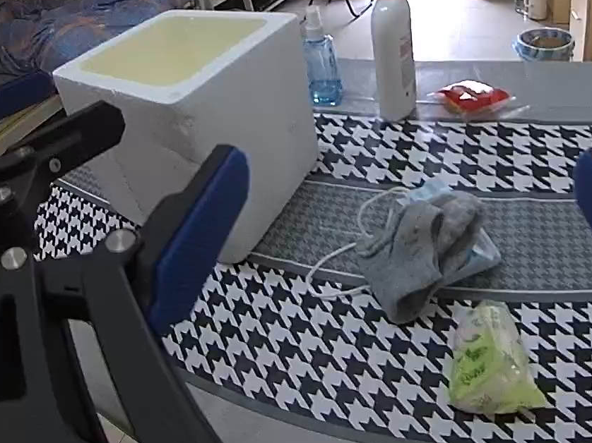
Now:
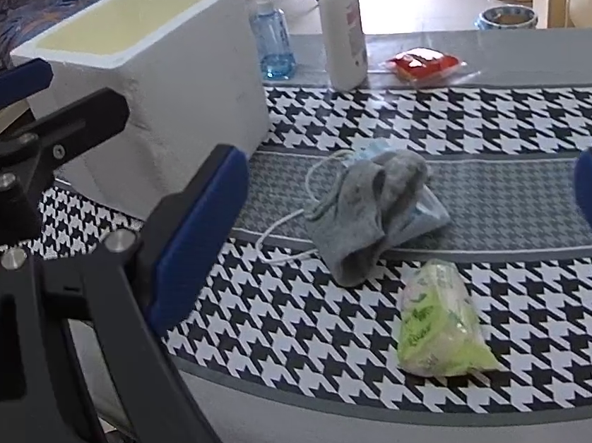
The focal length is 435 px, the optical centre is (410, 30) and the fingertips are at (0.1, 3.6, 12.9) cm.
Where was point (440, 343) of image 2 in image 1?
[495, 383]
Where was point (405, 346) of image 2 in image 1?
[457, 385]
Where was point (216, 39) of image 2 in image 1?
[271, 72]
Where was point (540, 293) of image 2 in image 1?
[586, 333]
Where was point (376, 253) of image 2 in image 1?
[430, 292]
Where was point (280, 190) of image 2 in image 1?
[330, 222]
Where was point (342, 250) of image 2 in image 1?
[398, 290]
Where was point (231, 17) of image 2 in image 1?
[286, 49]
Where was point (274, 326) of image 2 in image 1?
[324, 360]
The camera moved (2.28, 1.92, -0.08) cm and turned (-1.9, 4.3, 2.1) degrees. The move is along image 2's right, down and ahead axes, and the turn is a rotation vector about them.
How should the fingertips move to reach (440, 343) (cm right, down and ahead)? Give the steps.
In image 1: (495, 383)
Lens distortion: too large to triangulate
Depth by eye ≈ 18.1 cm
Right of the camera ≈ 1.6 cm
Down from the camera ≈ 16.2 cm
Offset = (right, down, depth) - fingertips = (1.6, 16.2, 18.1) - (0.1, 3.6, 12.9) = (1.5, 12.6, 5.2) cm
Between the fingers? no
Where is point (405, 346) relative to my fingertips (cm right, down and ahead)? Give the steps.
In image 1: (457, 385)
Lens distortion: too large to triangulate
Depth by eye ≈ 18.7 cm
Right of the camera ≈ -0.3 cm
Down from the camera ≈ 17.0 cm
Offset = (right, down, depth) - fingertips = (-0.3, 17.0, 18.7) - (0.1, 3.6, 12.9) = (-0.4, 13.4, 5.8) cm
Between the fingers? no
